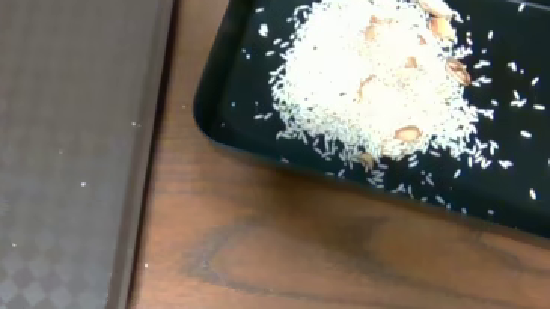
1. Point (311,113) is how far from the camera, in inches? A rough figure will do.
13 inches
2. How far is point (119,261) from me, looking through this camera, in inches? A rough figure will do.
12 inches
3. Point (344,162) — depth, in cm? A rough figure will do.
33 centimetres
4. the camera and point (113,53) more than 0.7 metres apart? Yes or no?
No
